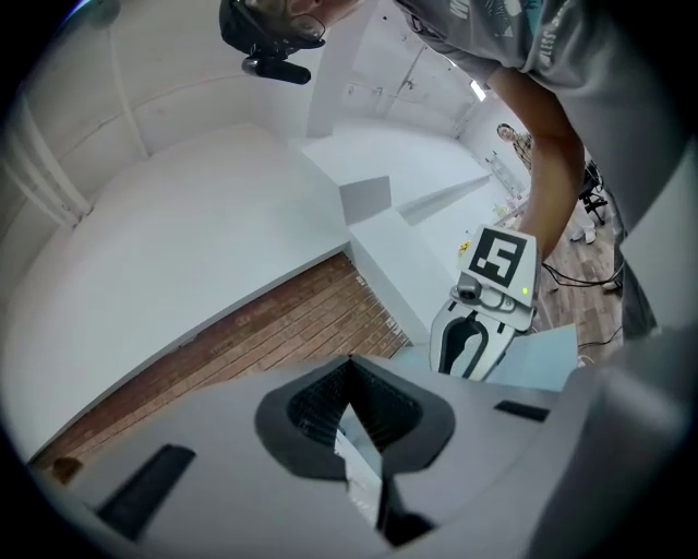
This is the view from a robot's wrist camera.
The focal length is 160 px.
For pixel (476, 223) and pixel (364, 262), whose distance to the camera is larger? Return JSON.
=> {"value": "pixel (476, 223)"}
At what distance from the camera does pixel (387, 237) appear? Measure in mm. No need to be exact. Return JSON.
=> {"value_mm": 929}
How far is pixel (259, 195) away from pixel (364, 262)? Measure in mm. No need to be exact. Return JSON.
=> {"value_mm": 739}
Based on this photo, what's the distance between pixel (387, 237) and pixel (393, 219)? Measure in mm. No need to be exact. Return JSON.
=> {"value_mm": 164}
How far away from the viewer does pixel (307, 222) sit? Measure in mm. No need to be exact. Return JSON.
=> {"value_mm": 875}
